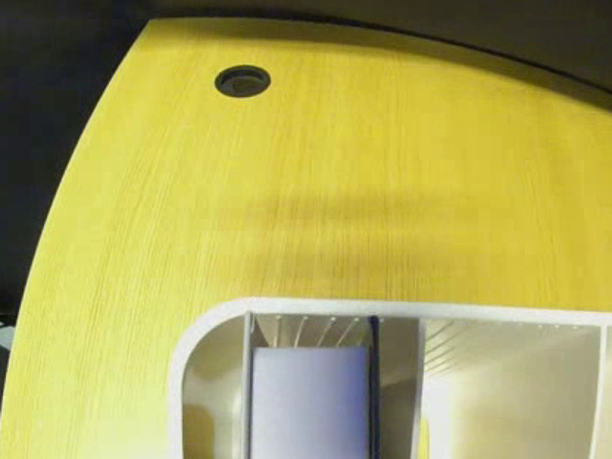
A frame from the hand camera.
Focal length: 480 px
Question: distance from camera to the yellow wooden worktop at (402, 175)?
[1] 64.1 centimeters
[2] 42.9 centimeters
[3] 95.9 centimeters
Answer: 2

Question: distance from camera to the point at (178, 283)?
[1] 23.5 centimeters
[2] 36.4 centimeters
[3] 15.2 centimeters
Answer: 2

Question: distance from camera to the point at (347, 318)?
[1] 10.5 centimeters
[2] 22.1 centimeters
[3] 15.2 centimeters
[4] 7.2 centimeters
Answer: 3

Question: distance from camera to the point at (467, 277)?
[1] 54.5 centimeters
[2] 38.3 centimeters
[3] 27.0 centimeters
Answer: 2

Question: distance from camera to the point at (27, 350)?
[1] 69.6 centimeters
[2] 15.4 centimeters
[3] 32.7 centimeters
Answer: 3

Question: distance from camera to the point at (62, 218)?
[1] 19.2 centimeters
[2] 38.7 centimeters
Answer: 2

Question: Do you think the point at (297, 359) or the point at (361, 93) is closer to the camera?
[1] the point at (297, 359)
[2] the point at (361, 93)
Answer: 1

